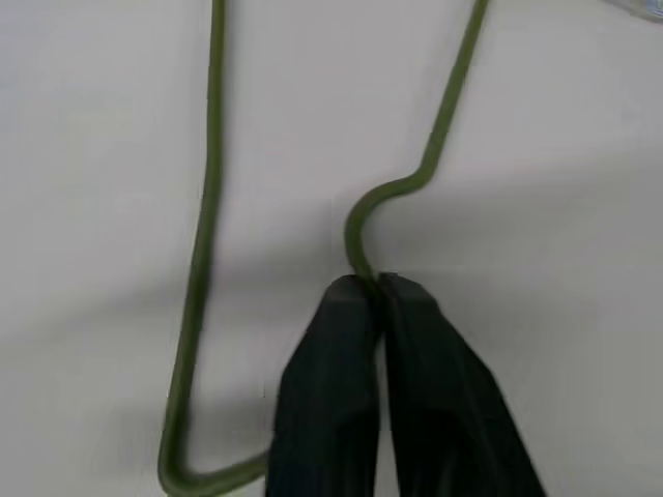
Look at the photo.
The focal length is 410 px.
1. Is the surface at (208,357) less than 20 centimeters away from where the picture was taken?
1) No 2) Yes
2
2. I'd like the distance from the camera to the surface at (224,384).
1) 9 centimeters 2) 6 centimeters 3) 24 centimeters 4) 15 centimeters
1
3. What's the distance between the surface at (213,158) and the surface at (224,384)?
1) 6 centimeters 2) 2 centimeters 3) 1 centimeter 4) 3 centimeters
1
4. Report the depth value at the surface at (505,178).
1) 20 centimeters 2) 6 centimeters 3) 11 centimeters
3
